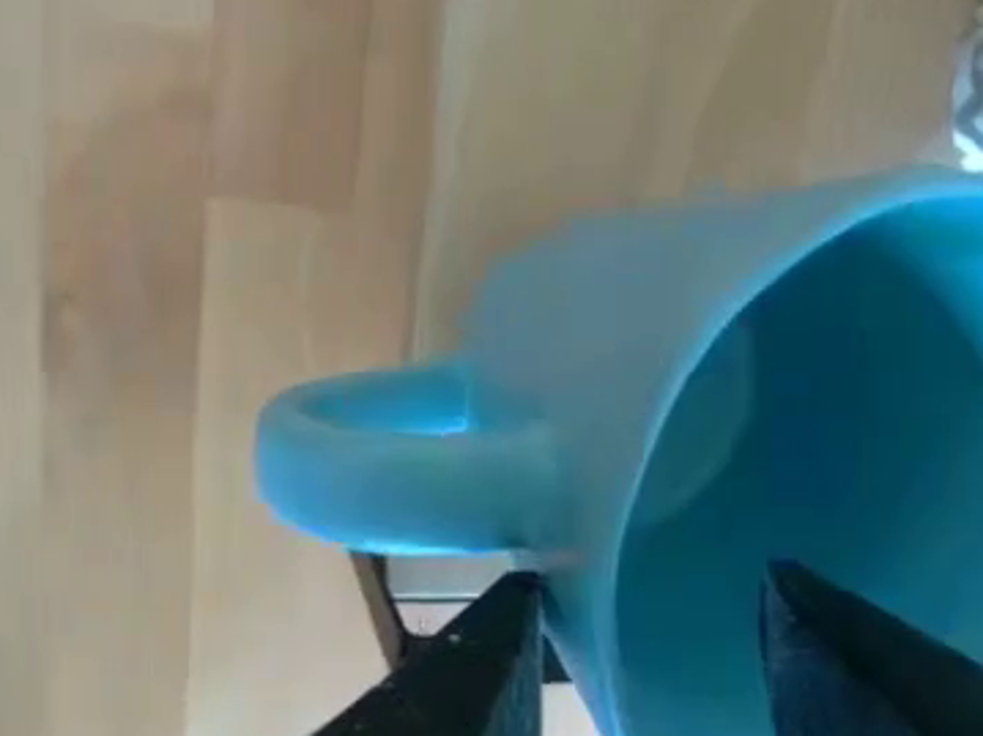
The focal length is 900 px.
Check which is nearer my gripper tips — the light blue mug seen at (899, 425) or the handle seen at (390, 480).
the handle
